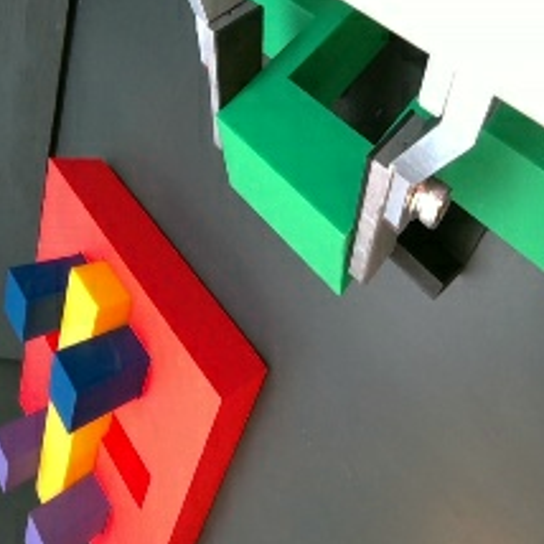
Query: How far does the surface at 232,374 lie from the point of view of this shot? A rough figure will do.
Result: I'd say 27 cm.
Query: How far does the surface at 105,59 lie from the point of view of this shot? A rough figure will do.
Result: I'd say 37 cm.
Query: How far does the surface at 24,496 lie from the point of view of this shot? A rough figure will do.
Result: I'd say 45 cm.
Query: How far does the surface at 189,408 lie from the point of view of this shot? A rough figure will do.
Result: I'd say 27 cm.
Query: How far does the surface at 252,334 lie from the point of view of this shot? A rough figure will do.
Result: I'd say 30 cm.
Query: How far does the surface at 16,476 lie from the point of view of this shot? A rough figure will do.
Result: I'd say 35 cm.
